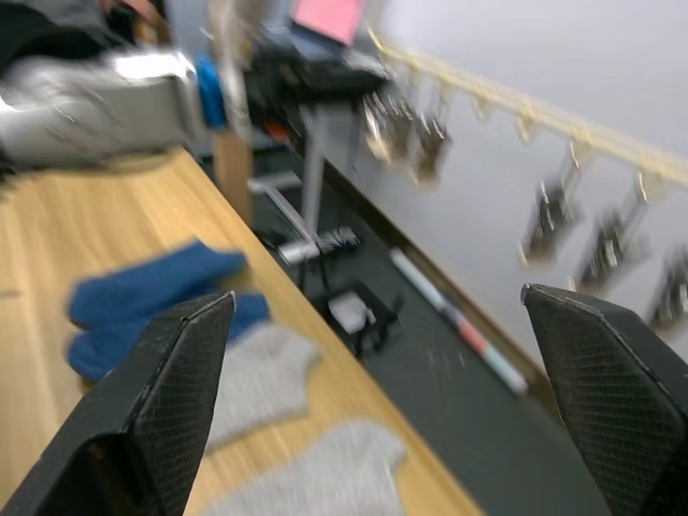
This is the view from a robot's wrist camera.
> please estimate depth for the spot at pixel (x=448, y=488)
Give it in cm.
32.1 centimetres
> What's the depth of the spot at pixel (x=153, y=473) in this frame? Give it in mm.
62 millimetres
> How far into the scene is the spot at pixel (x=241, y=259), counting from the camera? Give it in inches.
19.6 inches
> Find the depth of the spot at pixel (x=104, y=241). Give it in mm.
513 millimetres
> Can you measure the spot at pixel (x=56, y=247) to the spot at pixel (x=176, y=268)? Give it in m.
0.158 metres
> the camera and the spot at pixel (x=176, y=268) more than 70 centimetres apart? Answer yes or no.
No
